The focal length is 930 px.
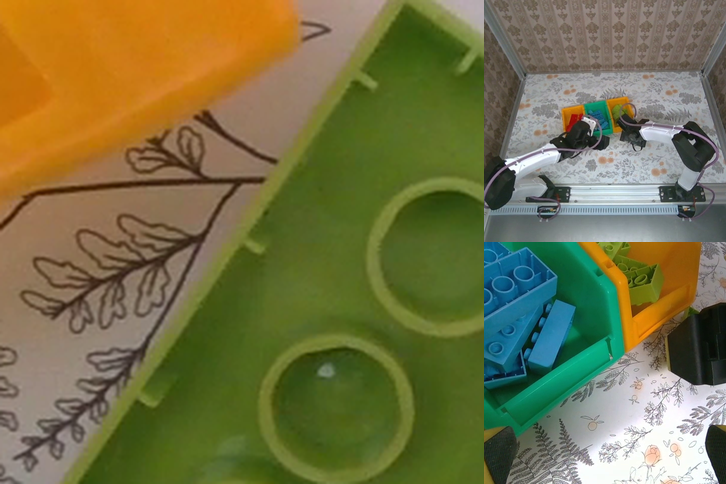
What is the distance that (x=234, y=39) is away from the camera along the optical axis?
2.21 inches

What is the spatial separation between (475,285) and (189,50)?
0.04 meters

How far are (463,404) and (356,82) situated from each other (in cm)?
2.9

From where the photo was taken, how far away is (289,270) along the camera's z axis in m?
0.08

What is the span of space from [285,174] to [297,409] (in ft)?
0.07

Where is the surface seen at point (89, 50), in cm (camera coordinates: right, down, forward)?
(-0.9, -1.1, 5.4)

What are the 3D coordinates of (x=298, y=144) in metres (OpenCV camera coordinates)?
(0.005, -0.008, 0.075)

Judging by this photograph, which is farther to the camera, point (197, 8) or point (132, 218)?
point (132, 218)

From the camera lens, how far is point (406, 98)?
0.08 meters

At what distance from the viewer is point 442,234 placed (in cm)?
7.7

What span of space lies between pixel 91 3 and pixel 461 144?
0.120ft

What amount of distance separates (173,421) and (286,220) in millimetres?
21

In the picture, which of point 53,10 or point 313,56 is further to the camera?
point 313,56

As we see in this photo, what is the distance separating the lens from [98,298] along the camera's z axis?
9.3cm

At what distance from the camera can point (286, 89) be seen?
0.09 m

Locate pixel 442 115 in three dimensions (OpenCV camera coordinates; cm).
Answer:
(1.7, -1.0, 7.6)

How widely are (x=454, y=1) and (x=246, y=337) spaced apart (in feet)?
0.12

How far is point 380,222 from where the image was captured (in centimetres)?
7.5

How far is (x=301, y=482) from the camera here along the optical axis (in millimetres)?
83

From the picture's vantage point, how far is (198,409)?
3.27 inches
